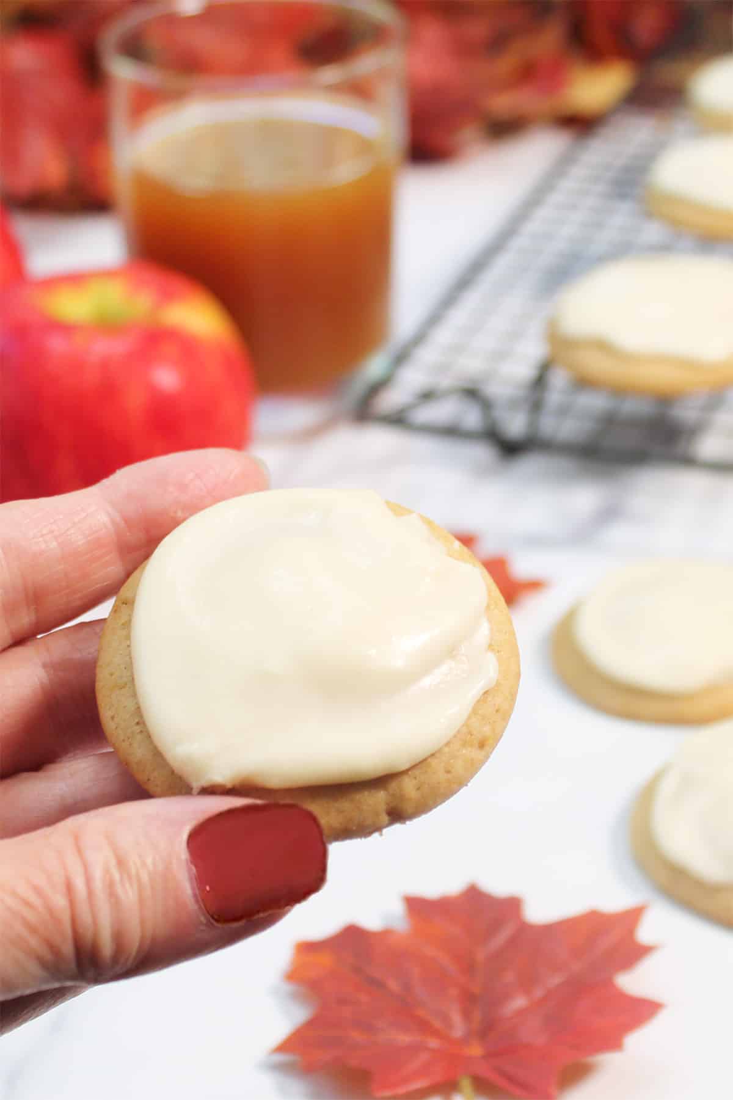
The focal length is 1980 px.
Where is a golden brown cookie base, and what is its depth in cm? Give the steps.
Location: (322, 799)
Edge pixels: (100, 716), (499, 736)
Span in pixels = sqrt((499 - 100)^2 + (736 - 716)^2) = 400 px
Real span ≈ 5.6 cm
Distance = focal length * real span / span in pixels = 1980 * 5.6 / 400 = 27.7 cm
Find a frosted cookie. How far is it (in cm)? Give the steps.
Location: (308, 658)
Edge pixels: (100, 651), (516, 668)
Span in pixels = sqrt((516 - 100)^2 + (668 - 651)^2) = 416 px
Real span ≈ 5.8 cm
Distance = focal length * real span / span in pixels = 1980 * 5.8 / 416 = 27.6 cm
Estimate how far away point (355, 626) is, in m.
0.273
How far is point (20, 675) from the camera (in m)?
0.317
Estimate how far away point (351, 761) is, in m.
0.266
